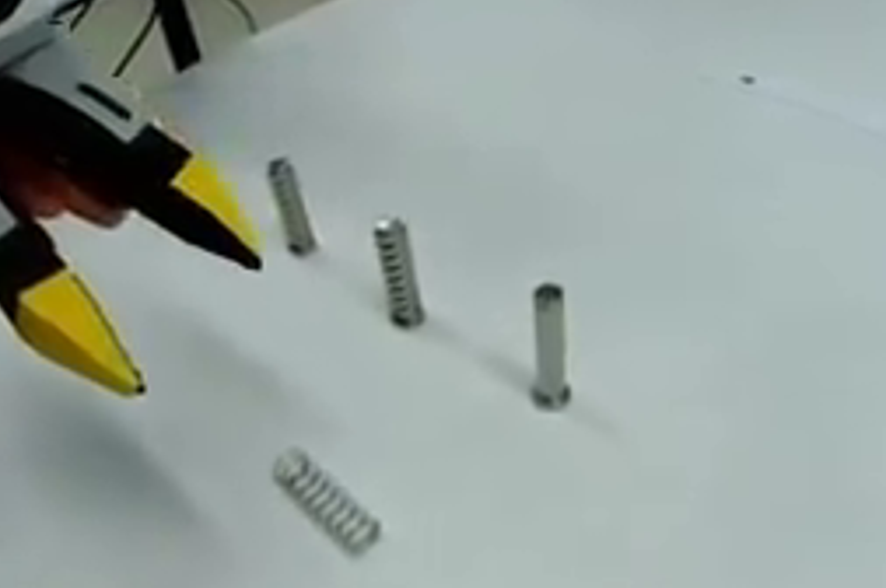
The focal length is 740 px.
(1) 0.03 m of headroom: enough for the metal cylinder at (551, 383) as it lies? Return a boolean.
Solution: false
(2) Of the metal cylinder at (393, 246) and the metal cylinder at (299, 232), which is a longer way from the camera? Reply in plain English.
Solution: The metal cylinder at (299, 232) is more distant.
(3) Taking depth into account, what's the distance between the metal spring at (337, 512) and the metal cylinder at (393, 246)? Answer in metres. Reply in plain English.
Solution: Best guess: 0.118 m.
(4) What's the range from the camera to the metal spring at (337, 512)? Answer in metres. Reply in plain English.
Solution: Its depth is about 0.278 m.
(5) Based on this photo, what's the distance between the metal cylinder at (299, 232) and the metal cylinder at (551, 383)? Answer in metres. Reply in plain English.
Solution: 0.176 m or so.
